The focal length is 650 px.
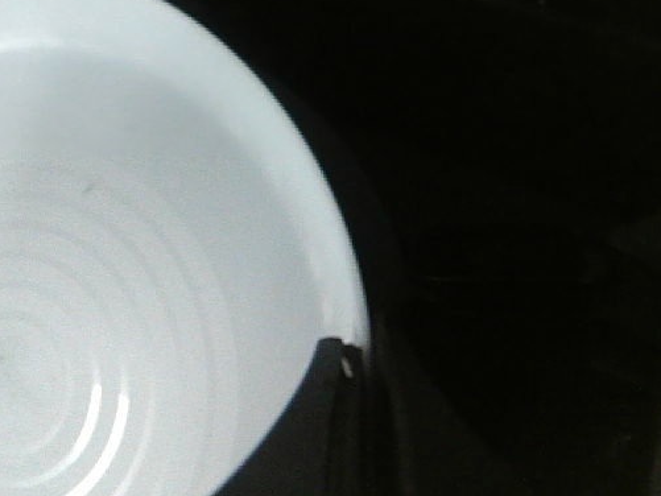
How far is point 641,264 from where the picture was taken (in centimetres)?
12.7

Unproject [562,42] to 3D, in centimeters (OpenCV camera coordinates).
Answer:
(4.8, -4.2, 13.1)

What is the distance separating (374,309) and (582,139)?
5.6 cm

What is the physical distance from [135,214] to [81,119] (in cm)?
2.5

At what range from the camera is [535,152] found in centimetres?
13.3

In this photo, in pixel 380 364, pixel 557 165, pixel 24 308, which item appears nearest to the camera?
pixel 380 364

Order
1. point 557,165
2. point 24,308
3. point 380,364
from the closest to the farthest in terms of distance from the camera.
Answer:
point 380,364, point 557,165, point 24,308

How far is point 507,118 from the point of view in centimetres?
13.4

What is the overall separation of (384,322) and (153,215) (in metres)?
0.06

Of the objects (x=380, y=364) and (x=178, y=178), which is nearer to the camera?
(x=380, y=364)

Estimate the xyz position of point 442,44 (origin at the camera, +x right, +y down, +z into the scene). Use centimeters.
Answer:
(2.4, -4.4, 13.8)

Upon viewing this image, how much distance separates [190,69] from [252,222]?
0.04m

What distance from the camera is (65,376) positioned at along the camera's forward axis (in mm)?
151

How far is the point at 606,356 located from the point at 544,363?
0.039 feet

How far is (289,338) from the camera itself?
131 mm

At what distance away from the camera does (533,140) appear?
0.13m

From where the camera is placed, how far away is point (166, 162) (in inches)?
5.70

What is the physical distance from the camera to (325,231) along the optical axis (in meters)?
0.12

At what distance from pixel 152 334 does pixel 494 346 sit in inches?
2.91

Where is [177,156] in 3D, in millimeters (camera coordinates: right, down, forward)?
(-34, -20, 143)

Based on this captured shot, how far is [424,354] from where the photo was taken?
13.9 cm

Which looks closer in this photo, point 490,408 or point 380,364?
point 380,364
